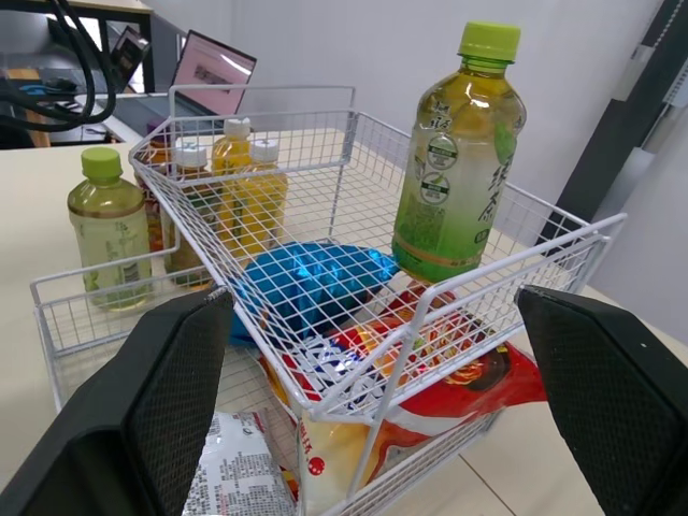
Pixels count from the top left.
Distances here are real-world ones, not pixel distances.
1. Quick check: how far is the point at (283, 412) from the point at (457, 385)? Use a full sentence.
Going straight from the point at (283, 412) to the point at (457, 385) covers 0.145 metres.
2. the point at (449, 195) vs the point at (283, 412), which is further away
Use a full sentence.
Out of the point at (449, 195) and the point at (283, 412), the one further from the camera is the point at (283, 412).
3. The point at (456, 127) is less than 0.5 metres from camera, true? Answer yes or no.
Yes.
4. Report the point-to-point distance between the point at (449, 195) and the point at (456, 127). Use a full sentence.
As the crow flies, the point at (449, 195) to the point at (456, 127) is 0.037 metres.
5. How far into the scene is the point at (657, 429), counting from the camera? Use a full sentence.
The point at (657, 429) has a depth from the camera of 0.060 metres.
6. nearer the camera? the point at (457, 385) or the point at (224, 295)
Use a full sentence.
Comparing the point at (457, 385) and the point at (224, 295), the smaller distance from the camera belongs to the point at (224, 295).
